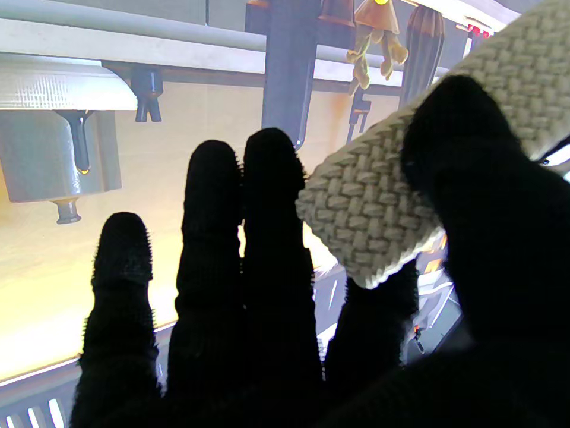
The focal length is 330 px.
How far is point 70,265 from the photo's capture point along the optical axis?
1.162 feet

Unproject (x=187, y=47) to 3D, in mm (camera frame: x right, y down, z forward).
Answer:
(-109, -185, 353)

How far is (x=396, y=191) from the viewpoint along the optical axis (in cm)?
9.4

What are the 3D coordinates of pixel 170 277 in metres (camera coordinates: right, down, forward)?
(-0.162, 0.090, 0.447)

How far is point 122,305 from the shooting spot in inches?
4.25

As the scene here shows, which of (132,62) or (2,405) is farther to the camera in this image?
(2,405)

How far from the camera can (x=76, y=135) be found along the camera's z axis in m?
0.31

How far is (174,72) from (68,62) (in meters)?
0.10

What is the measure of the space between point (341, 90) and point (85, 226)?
41.8cm

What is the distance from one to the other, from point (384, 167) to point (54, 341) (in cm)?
45.2

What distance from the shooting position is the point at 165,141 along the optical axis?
37.4 centimetres

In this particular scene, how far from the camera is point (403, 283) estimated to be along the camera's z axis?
0.382 feet

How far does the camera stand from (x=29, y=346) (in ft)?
1.18

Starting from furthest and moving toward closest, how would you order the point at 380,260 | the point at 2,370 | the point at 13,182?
the point at 2,370
the point at 13,182
the point at 380,260

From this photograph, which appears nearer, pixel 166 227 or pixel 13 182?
pixel 13 182

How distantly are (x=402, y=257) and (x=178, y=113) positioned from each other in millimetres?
346

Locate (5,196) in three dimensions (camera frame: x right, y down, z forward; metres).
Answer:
(-0.271, -0.017, 0.293)

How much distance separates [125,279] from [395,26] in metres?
0.60

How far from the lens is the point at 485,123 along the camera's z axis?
75 millimetres

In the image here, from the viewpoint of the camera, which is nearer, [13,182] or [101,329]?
[101,329]

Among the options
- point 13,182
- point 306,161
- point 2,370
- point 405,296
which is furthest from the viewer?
point 306,161

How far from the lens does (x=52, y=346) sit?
37.6 cm

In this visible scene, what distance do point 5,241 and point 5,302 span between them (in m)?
0.07
